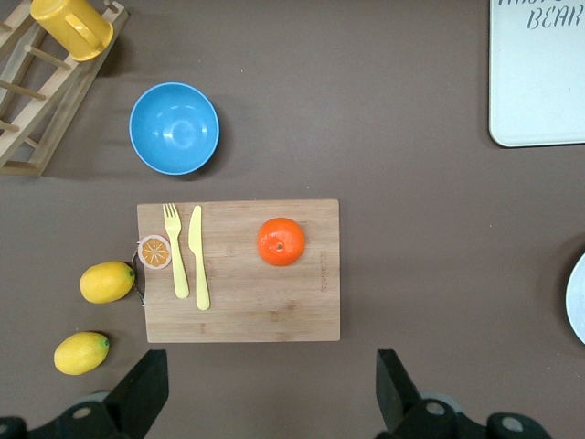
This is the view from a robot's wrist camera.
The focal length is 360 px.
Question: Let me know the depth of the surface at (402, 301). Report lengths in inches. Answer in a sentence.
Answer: The surface at (402, 301) lies at roughly 23.7 inches from the camera.

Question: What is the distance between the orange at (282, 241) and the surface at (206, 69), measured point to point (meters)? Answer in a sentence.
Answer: As the crow flies, the orange at (282, 241) to the surface at (206, 69) is 0.304 meters.

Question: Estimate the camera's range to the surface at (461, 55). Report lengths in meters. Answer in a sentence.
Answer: Measured from the camera, the surface at (461, 55) is 0.556 meters away.

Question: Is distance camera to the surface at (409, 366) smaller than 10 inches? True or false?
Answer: False

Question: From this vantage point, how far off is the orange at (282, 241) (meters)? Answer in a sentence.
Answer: The depth of the orange at (282, 241) is 0.527 meters.

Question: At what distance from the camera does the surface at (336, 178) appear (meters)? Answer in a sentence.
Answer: The surface at (336, 178) has a depth from the camera of 0.581 meters.

